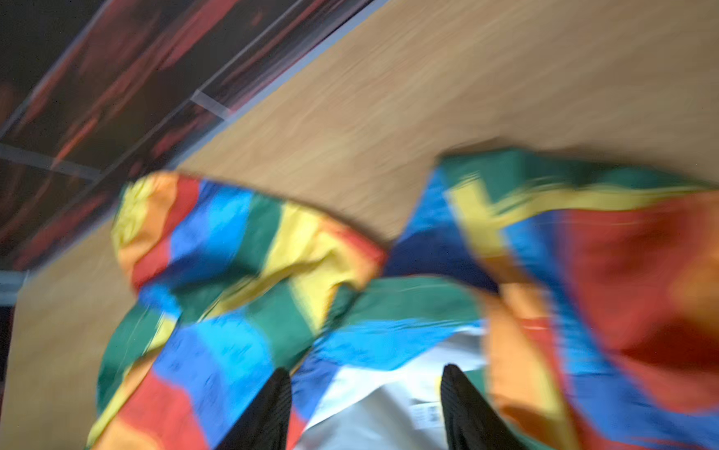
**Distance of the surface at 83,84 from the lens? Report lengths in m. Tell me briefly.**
It's 0.317 metres away.

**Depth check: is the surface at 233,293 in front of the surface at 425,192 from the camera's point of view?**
Nope.

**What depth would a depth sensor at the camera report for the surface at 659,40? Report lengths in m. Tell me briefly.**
That's 0.194 metres.

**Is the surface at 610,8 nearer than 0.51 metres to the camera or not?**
Yep.

